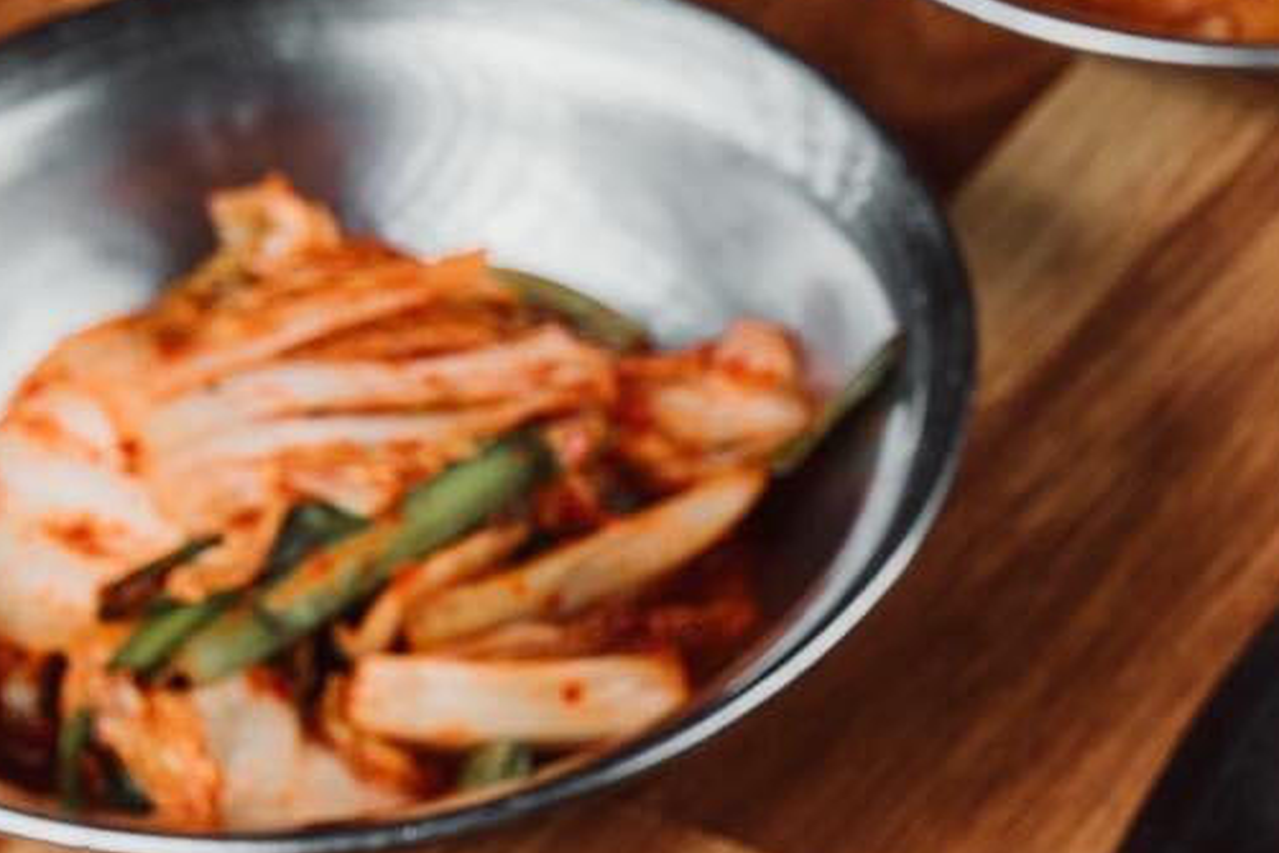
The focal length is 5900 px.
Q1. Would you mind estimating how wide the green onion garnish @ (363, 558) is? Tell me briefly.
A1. About 0.9 centimetres across.

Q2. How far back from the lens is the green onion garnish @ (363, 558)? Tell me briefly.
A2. 53.3 centimetres from the camera.

